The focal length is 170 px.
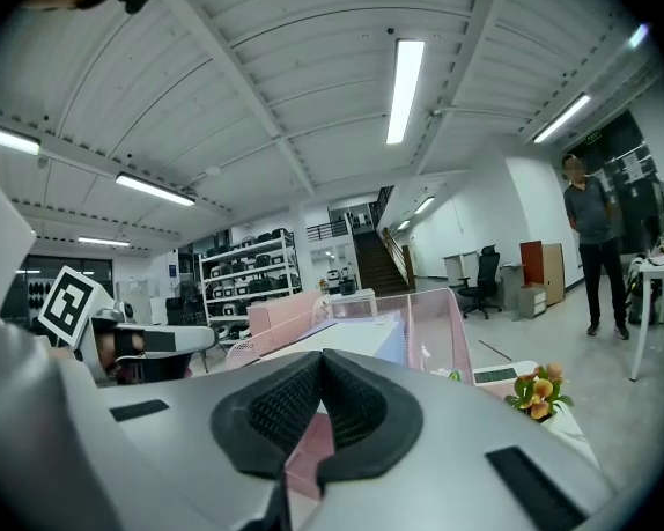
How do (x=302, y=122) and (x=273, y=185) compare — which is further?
(x=273, y=185)

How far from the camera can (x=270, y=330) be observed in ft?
0.969

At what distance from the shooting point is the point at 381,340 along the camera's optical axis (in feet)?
0.796

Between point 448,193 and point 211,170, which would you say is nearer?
point 211,170

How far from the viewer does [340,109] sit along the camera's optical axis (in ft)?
5.150

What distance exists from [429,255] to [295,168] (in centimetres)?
466.0

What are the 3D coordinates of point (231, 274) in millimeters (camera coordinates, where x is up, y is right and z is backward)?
(-189, -1990, -3178)

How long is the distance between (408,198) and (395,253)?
155.3cm

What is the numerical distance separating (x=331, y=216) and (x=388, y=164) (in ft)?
9.413

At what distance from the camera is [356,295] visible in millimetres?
2585

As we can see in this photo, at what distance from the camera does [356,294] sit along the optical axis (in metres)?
2.644

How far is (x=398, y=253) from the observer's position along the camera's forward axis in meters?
4.655

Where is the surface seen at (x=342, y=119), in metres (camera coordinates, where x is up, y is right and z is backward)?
(1.618, 0.137, -1.604)

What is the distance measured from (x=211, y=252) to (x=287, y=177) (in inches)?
89.75

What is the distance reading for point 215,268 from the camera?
10.923ft

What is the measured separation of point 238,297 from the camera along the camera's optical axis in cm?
301.4

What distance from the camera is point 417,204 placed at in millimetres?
4406

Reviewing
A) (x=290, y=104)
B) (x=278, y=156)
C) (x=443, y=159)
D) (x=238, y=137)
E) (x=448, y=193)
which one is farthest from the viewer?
(x=448, y=193)

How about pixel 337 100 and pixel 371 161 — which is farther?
pixel 371 161

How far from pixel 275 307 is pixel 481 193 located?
397.3cm

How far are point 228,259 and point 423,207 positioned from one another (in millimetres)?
4986

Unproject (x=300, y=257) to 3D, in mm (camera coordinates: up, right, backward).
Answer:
(151, -592, -3209)

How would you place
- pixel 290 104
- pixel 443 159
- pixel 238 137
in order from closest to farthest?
1. pixel 290 104
2. pixel 238 137
3. pixel 443 159
